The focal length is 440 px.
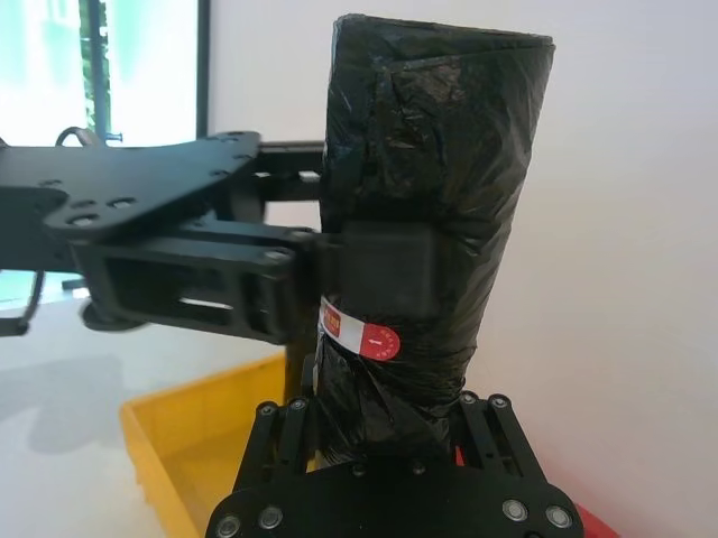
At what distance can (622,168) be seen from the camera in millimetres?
303

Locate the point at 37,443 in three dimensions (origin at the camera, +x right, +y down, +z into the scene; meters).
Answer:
(-0.302, 0.165, 0.415)

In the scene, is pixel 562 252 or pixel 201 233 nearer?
pixel 201 233

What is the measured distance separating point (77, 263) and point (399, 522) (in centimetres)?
8.9

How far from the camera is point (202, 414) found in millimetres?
422

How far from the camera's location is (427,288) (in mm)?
97

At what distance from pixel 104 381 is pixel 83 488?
146 mm

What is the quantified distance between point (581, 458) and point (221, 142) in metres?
0.387

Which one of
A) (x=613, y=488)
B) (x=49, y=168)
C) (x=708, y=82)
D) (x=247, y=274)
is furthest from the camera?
(x=613, y=488)

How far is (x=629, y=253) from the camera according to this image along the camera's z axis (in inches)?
12.19

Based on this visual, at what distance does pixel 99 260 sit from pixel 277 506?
6.8 cm

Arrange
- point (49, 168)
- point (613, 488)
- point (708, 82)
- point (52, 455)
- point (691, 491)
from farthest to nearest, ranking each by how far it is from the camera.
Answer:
1. point (52, 455)
2. point (613, 488)
3. point (691, 491)
4. point (708, 82)
5. point (49, 168)

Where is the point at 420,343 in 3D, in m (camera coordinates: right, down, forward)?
(0.016, 0.018, 0.107)

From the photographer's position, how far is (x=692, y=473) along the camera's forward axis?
1.004 feet

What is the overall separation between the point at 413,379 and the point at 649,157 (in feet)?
0.881

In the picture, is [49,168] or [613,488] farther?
[613,488]

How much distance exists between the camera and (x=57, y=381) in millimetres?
492

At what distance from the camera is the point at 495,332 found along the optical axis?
1.372 ft

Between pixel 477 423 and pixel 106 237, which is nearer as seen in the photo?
pixel 106 237

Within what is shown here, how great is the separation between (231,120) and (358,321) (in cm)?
71.1

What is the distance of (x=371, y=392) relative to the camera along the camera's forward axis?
0.117m

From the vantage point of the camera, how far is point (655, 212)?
29.1cm

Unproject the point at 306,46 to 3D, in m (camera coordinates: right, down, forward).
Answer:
(-0.062, -0.283, 0.556)
